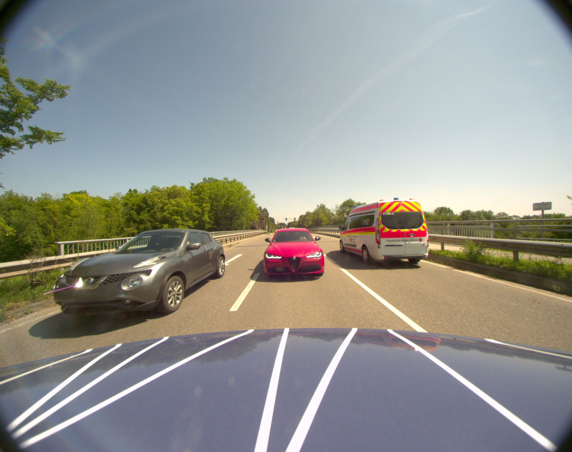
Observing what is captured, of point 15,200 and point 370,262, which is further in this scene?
point 15,200

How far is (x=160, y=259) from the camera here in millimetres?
4065

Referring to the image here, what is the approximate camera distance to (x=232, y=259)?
1074 cm

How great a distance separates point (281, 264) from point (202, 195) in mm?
43067

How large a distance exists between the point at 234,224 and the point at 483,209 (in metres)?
92.8

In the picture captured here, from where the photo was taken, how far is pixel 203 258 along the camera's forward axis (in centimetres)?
515

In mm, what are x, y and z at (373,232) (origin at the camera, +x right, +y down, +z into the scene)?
(2913, 155, 6815)

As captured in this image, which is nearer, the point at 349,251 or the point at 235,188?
the point at 349,251

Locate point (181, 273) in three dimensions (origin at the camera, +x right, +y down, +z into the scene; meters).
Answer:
(-2.12, 0.91, 4.06)

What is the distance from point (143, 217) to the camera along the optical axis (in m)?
38.2

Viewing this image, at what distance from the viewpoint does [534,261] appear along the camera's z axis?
5893 millimetres

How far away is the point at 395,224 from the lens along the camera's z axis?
18.6 feet

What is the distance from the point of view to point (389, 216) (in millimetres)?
5964

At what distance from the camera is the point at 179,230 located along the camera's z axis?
121 ft

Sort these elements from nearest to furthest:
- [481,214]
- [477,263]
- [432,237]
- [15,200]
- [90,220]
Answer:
1. [432,237]
2. [477,263]
3. [90,220]
4. [15,200]
5. [481,214]

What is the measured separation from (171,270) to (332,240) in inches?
734

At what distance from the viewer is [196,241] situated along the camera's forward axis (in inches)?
211

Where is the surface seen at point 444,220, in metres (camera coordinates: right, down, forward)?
(48.61, -2.33, 62.02)

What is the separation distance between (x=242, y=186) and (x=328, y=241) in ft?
113

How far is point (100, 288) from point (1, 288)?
11.4 ft

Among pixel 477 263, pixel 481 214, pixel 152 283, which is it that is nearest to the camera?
pixel 152 283

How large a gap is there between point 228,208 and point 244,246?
114 feet

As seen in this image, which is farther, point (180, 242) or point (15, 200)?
point (15, 200)
